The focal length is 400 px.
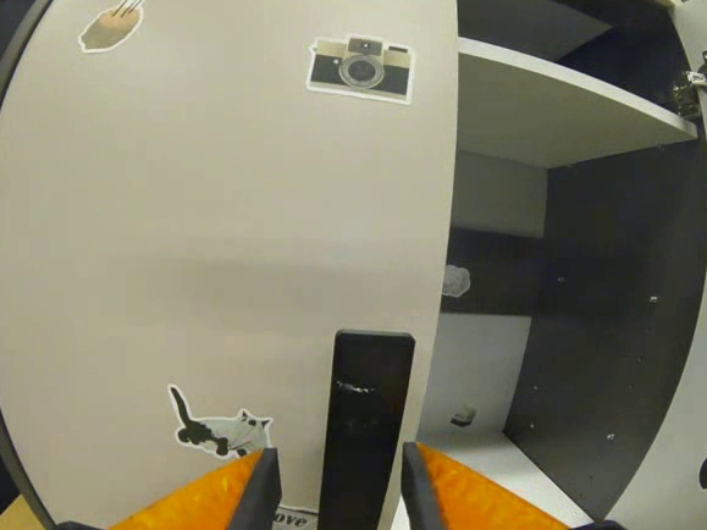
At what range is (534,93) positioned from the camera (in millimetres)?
252

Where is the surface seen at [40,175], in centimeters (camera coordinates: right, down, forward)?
(-16.7, -5.6, 15.4)

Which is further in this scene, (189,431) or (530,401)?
(530,401)

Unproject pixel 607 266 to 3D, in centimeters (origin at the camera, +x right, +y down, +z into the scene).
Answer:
(27.9, 0.1, 36.3)

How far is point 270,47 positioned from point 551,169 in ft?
1.48

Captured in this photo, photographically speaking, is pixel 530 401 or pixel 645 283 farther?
pixel 530 401

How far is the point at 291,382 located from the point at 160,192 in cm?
12.0

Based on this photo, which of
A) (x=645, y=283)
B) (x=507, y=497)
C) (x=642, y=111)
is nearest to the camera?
(x=507, y=497)

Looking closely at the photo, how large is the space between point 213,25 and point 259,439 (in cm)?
24.7

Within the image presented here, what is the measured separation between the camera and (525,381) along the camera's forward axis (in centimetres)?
49.8

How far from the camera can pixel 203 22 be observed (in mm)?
156

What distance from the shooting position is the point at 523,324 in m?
0.51

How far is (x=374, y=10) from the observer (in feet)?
0.54

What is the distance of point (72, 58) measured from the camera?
149 millimetres

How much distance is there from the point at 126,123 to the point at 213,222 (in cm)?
7.6

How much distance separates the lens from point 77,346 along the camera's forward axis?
166mm

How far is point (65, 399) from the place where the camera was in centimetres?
16.8

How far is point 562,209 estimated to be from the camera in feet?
1.50

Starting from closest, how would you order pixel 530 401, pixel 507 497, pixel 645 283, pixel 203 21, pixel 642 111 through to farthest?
1. pixel 507 497
2. pixel 203 21
3. pixel 642 111
4. pixel 645 283
5. pixel 530 401

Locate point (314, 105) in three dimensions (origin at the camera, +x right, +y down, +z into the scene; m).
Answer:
(-0.017, -0.084, 0.166)

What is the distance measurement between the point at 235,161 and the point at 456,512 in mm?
177

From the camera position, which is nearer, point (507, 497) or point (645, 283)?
point (507, 497)

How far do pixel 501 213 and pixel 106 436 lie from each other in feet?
1.64
